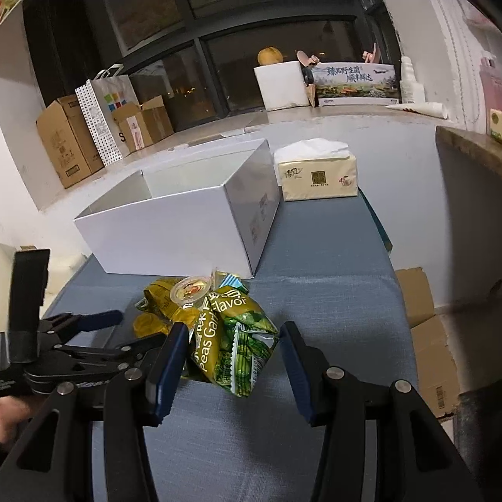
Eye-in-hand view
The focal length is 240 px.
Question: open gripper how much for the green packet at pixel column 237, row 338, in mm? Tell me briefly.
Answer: Width-wise, the green packet at pixel column 237, row 338 comes in at 39 mm.

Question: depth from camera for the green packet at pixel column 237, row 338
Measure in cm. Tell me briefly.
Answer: The green packet at pixel column 237, row 338 lies at roughly 10.4 cm from the camera.

